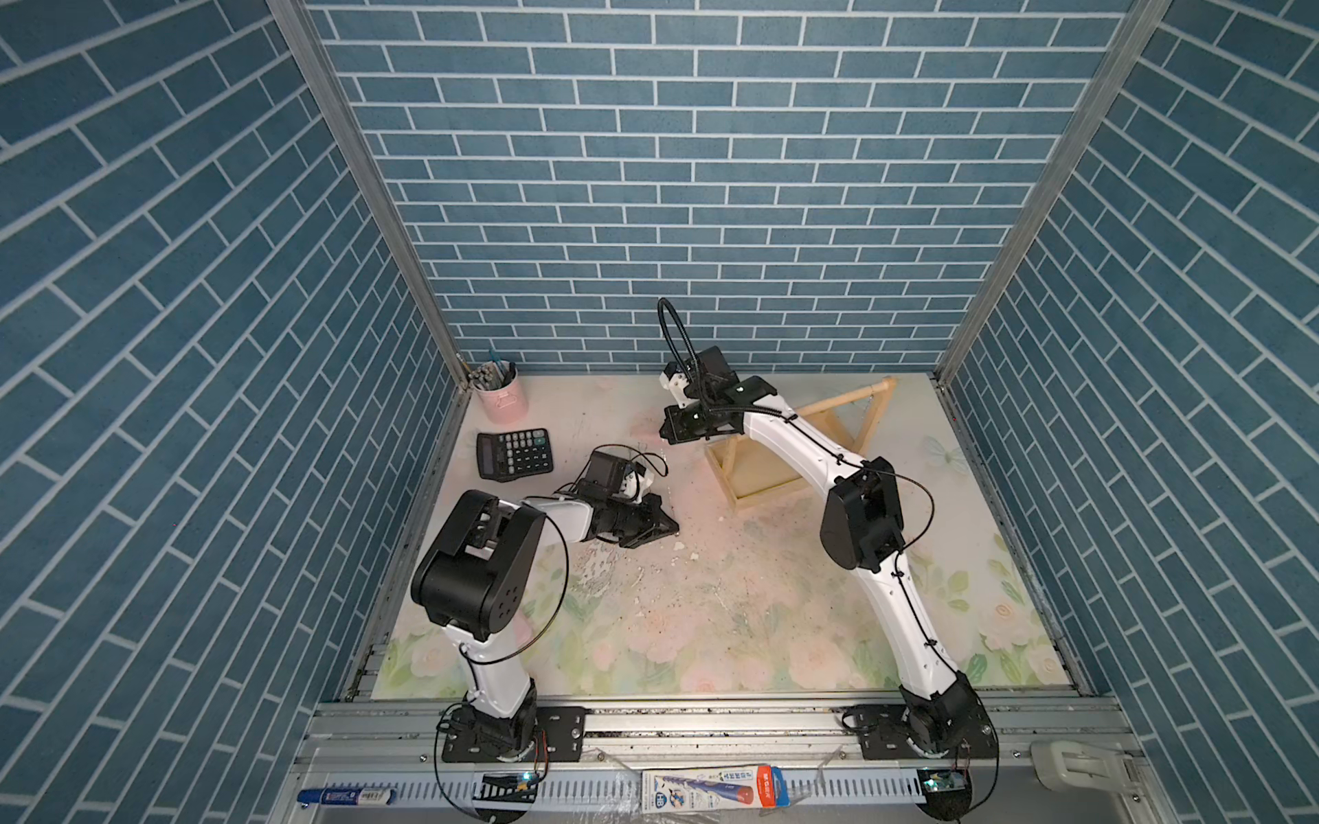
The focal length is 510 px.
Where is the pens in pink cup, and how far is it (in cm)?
(497, 373), 108.8 cm
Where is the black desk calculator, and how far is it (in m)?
(503, 455), 1.051 m
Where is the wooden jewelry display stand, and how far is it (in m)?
(751, 474), 1.026 m
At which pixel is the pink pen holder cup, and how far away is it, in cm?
(507, 404), 107.1 cm
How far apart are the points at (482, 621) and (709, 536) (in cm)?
53.5
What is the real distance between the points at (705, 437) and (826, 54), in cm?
61.4
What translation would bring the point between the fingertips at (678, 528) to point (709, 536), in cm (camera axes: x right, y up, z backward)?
5.9, -2.0, -2.1
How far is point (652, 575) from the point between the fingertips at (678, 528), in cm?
9.6
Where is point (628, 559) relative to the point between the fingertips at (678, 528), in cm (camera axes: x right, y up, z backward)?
-9.1, -5.6, 0.9
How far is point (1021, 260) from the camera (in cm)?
99.8
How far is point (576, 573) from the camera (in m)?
0.918
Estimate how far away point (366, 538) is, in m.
0.903
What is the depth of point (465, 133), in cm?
84.4
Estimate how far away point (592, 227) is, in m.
0.977
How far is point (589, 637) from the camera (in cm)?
84.6
